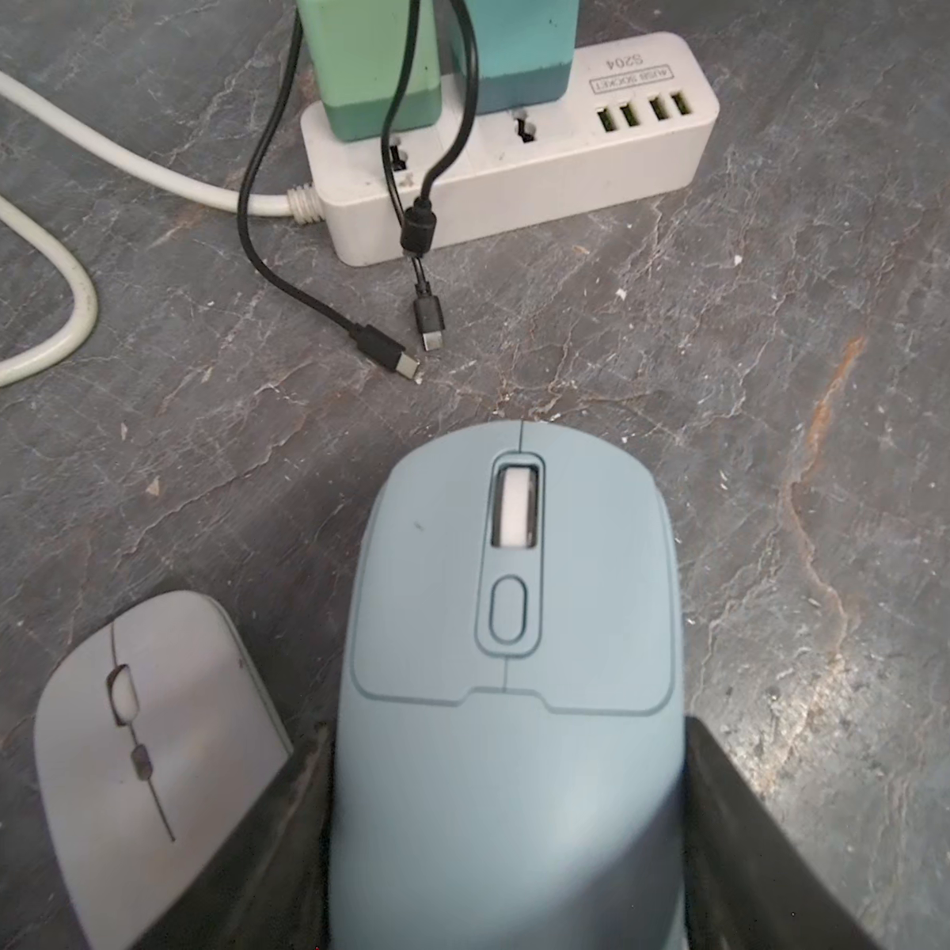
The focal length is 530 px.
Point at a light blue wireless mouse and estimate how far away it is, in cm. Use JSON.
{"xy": [509, 760], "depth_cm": 7.9}
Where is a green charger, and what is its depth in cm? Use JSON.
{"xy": [356, 31], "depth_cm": 16.0}
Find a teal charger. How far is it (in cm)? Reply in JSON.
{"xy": [525, 31], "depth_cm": 17.3}
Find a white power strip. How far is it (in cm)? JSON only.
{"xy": [620, 136], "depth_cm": 19.8}
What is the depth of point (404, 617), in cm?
9.1
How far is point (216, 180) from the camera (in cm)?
22.2
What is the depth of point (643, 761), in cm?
8.1
